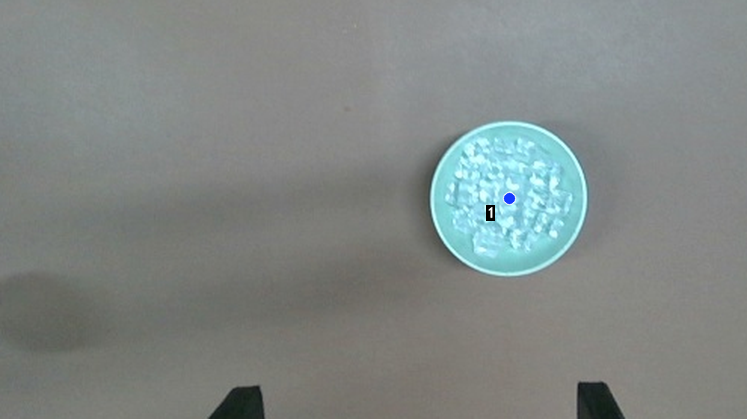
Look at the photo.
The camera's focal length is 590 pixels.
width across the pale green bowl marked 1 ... 0.137m
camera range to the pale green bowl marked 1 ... 0.534m
